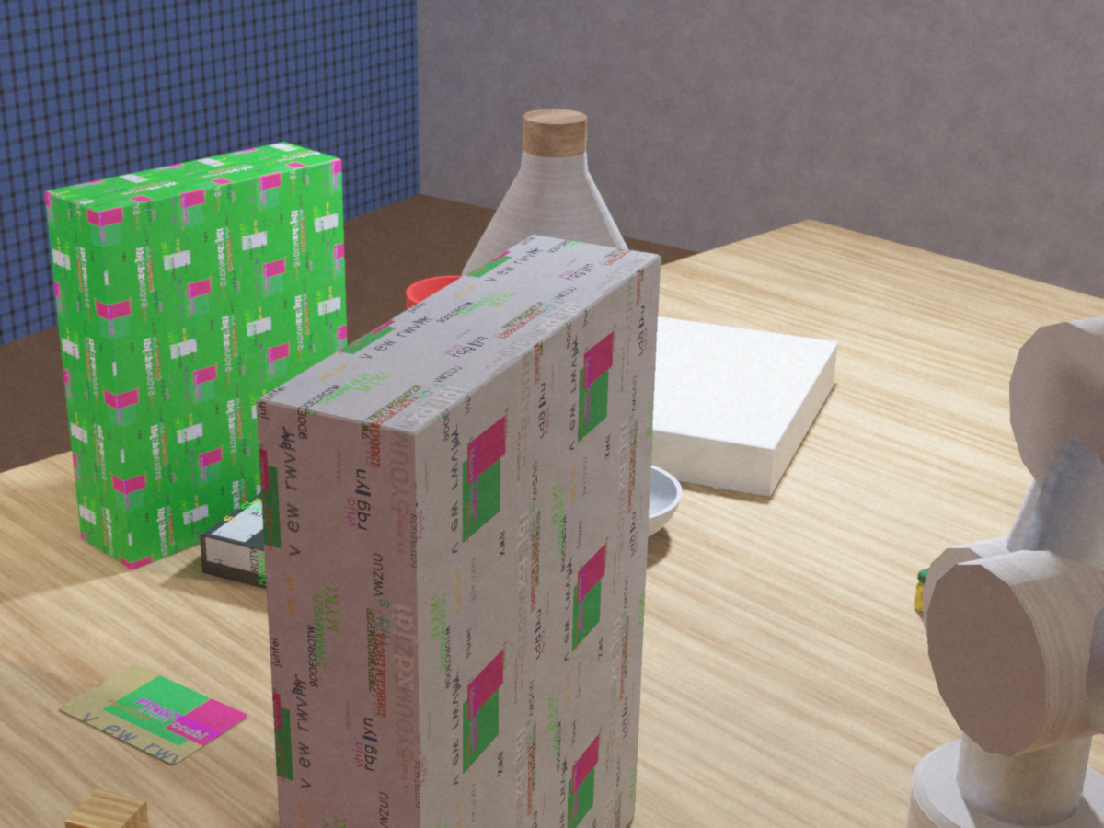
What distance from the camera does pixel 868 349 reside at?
1385 mm

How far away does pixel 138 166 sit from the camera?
4.07 metres

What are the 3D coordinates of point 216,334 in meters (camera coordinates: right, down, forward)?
(-0.202, -0.048, 1.010)

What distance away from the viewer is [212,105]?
423.3 centimetres

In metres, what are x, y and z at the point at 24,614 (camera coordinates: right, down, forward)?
(-0.305, 0.116, 0.967)

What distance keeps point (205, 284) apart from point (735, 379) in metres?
0.41

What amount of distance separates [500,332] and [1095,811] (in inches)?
14.53

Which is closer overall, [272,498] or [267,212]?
[272,498]

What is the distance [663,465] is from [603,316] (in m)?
0.51

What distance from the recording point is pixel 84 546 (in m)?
1.04

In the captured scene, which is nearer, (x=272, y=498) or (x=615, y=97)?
(x=272, y=498)

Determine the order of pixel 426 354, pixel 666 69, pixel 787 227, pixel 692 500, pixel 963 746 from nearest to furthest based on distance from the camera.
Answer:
pixel 426 354 < pixel 963 746 < pixel 692 500 < pixel 787 227 < pixel 666 69

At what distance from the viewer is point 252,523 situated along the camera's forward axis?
3.339 ft

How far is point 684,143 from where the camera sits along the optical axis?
449.4 cm

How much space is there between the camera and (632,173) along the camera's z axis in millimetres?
4614

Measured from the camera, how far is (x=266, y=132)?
442.3 centimetres

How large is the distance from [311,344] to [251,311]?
5.6 cm

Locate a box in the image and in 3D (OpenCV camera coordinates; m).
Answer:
(189, 331), at (-0.216, -0.049, 0.994)
